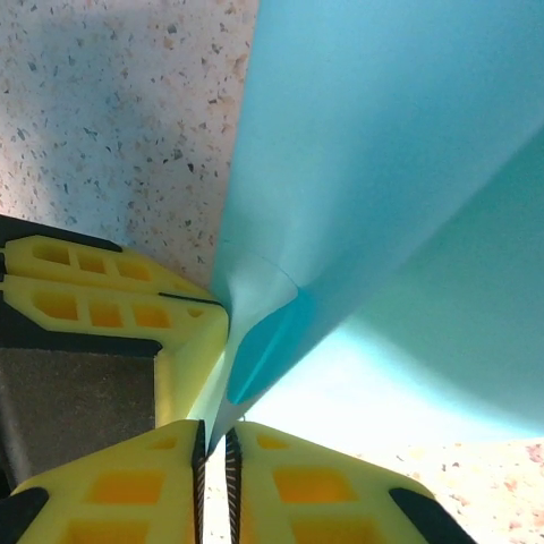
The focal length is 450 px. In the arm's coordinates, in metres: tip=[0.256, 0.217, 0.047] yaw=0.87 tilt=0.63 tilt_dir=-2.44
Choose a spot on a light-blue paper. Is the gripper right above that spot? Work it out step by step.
Light-blue paper: at (387, 108)
Spot straight below the gripper: (296, 361)
Gap right in the image ≈ 0.017 m
Gap up in the image ≈ 0.065 m
Image right, in the arm's axes = (cos(yaw), sin(yaw)) = (cos(0.87), sin(0.87)) = (0.645, 0.764)
Image up, in the arm's axes = (-sin(yaw), cos(yaw)) = (-0.764, 0.645)
Move = gap right × image right + gap up × image up = 0.017 × (0.645, 0.764) + 0.065 × (-0.764, 0.645) = (-0.039, 0.055) m
New position = tip + move = (0.256, 0.217) + (-0.039, 0.055) = (0.217, 0.272) m
Distance to move = √((-0.039)² + 0.055²) = 0.067 m
Lined up (within 0.02 m)? 0.067 ≥ 0.02, so no
